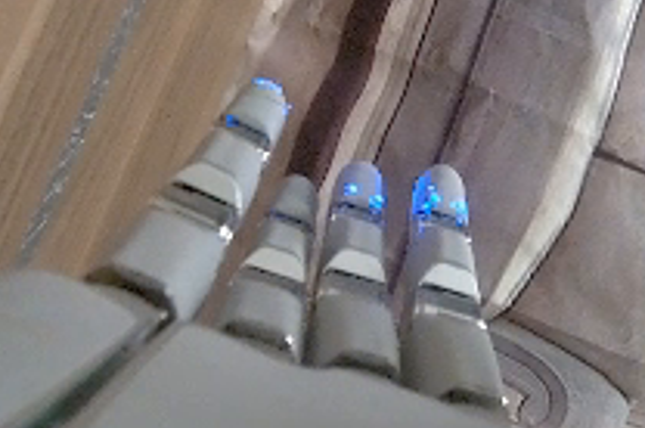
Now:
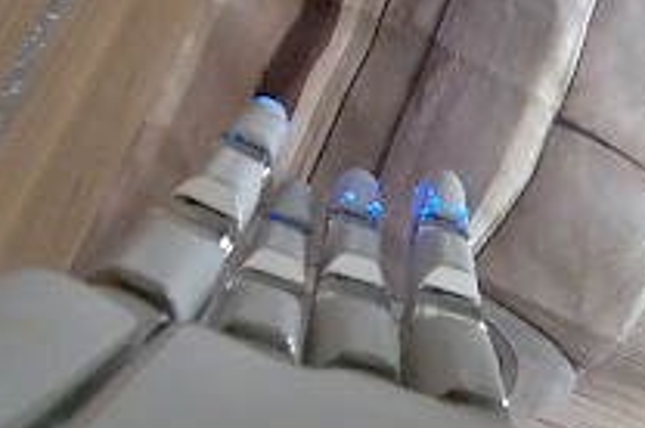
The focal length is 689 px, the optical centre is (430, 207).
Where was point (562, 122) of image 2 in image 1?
[602, 154]
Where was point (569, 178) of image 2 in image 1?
[611, 210]
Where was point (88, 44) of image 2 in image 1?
[128, 126]
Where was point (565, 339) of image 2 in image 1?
[615, 372]
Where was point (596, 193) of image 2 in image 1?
[640, 224]
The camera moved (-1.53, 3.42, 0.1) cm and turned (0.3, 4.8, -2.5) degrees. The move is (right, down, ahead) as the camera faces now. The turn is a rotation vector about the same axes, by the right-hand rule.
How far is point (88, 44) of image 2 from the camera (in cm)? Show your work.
In image 1: (128, 126)
Lens distortion: small, but non-square pixels can throw off triangulation
Estimated depth ≈ 38.2 cm
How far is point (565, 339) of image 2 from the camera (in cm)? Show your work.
In image 1: (615, 372)
Lens distortion: small, but non-square pixels can throw off triangulation
Estimated depth ≈ 61.8 cm
